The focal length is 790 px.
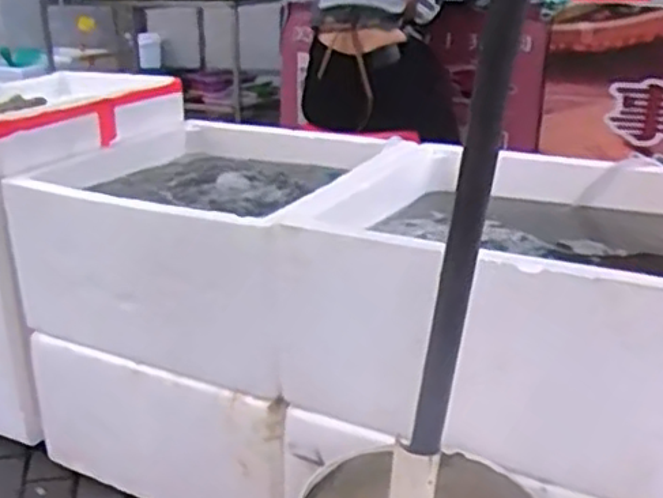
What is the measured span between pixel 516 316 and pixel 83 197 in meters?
0.836

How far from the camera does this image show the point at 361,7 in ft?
7.536

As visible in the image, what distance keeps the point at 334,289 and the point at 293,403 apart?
0.766 feet

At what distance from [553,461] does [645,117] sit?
61.47 inches

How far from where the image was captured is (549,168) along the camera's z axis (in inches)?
56.08

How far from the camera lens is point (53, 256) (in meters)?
1.480

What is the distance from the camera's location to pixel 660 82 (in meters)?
2.289

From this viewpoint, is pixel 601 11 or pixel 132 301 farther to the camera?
pixel 601 11

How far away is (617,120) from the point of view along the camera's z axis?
7.717 feet

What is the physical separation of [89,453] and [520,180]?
1005 millimetres

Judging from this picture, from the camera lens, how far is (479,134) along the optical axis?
72.9 cm

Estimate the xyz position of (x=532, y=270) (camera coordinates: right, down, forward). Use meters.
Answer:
(0.238, 0.026, 0.959)

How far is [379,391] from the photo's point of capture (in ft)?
3.736

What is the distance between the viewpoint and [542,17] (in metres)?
2.380

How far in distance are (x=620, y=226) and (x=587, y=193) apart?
84 millimetres

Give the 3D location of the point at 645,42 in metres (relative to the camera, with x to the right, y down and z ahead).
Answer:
(0.859, -0.562, 2.276)

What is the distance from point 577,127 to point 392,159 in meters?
1.115

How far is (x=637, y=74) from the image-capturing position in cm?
231.6

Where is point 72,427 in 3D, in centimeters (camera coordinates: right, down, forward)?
(-53.8, 37.2, 159.5)

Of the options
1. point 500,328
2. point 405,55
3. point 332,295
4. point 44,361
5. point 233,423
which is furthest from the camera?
point 405,55

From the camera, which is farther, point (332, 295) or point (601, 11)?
point (601, 11)

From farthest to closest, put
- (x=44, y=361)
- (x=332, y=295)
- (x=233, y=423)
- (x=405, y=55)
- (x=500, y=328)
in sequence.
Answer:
(x=405, y=55) > (x=44, y=361) > (x=233, y=423) > (x=332, y=295) > (x=500, y=328)

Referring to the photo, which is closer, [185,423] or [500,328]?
[500,328]
